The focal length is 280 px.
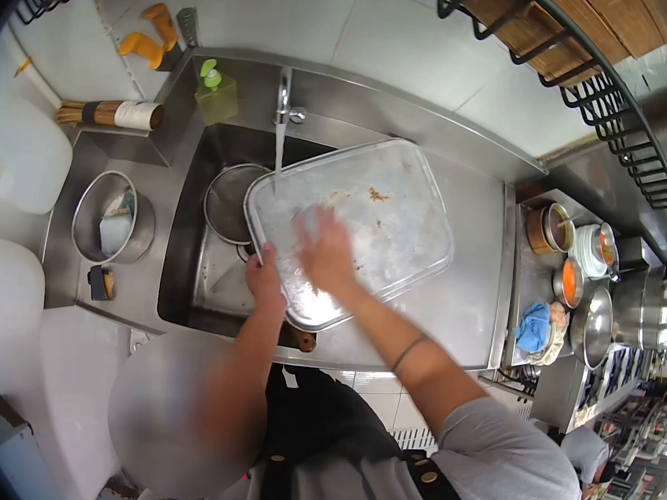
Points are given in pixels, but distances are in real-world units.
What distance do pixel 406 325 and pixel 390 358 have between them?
6.3 centimetres

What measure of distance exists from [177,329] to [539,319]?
893 millimetres

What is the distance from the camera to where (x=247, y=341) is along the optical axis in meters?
0.437

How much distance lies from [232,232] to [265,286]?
0.937 feet

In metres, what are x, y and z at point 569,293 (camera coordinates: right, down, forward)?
(0.805, 0.155, 0.688)

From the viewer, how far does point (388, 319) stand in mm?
448

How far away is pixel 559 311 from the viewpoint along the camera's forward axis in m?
0.655

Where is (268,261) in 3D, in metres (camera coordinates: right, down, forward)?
(-0.128, 0.023, 0.531)

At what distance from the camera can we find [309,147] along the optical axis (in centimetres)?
76.1

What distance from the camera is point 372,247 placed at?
0.597m

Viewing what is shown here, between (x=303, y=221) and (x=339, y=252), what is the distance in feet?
0.337

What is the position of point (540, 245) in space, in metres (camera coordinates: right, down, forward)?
(0.614, -0.014, 0.661)

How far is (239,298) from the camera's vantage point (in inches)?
30.80

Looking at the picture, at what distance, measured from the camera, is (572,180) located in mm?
647

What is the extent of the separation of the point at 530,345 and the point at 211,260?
0.976 meters

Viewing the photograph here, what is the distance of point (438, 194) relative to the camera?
25.45 inches

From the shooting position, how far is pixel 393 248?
603mm

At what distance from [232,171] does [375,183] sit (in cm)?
46.0
